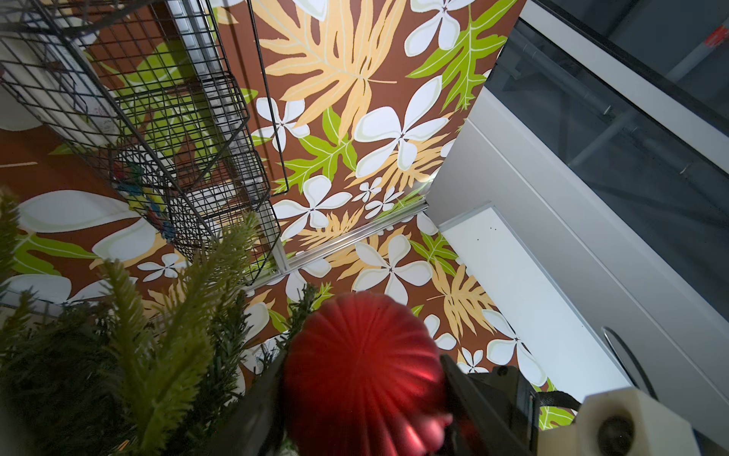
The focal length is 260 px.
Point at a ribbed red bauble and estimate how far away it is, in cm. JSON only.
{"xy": [363, 371], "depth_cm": 7.2}
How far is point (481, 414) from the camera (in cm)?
6.7
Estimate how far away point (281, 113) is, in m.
0.40
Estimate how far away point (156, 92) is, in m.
0.30
